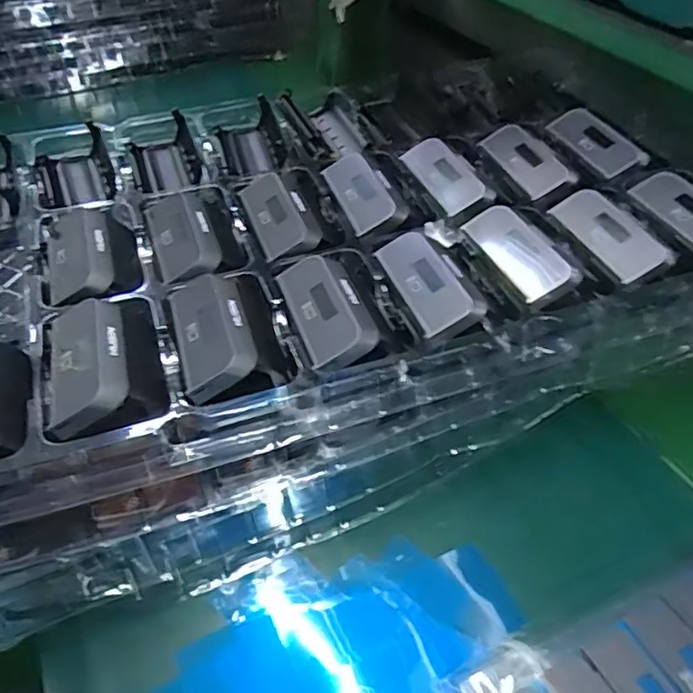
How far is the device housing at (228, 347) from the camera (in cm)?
29.2
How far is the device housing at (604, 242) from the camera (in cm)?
34.7
